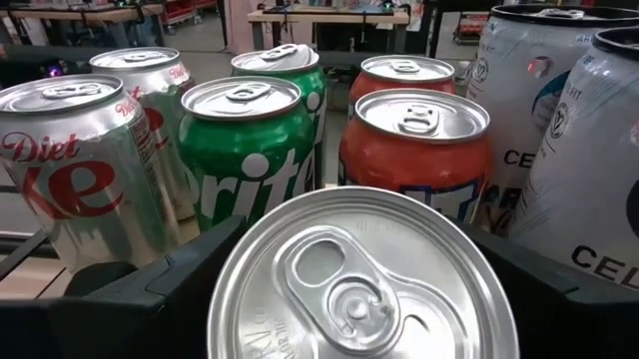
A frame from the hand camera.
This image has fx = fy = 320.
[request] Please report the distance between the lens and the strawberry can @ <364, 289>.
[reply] It's 6.4 centimeters away.
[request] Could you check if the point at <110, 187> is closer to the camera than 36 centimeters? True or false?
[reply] true
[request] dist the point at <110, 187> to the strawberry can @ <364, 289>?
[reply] It comes to 14.5 centimeters.
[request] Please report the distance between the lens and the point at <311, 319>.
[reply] I'd estimate 6.1 centimeters.
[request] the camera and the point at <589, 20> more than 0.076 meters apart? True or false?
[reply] true
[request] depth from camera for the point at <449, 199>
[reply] The depth is 11.8 centimeters.
